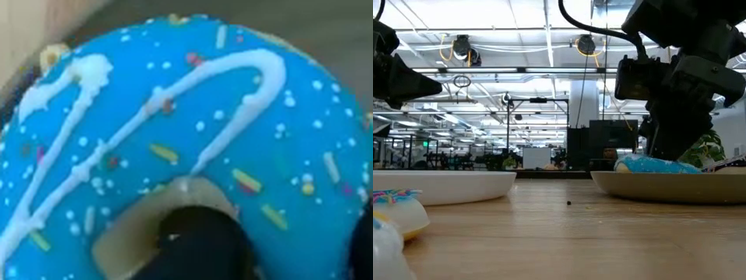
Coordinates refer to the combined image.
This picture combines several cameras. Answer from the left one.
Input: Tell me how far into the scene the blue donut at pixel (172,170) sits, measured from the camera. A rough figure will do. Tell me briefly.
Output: Estimated at 87 mm.
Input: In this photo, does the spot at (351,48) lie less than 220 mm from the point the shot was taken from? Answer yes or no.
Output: yes
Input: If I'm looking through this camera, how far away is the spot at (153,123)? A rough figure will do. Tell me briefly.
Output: Roughly 87 mm.
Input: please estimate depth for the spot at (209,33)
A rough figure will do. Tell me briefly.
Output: Approximately 89 mm.
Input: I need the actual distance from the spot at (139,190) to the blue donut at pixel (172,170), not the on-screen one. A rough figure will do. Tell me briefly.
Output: 6 mm or so.
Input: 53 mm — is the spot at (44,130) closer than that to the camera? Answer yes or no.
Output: no
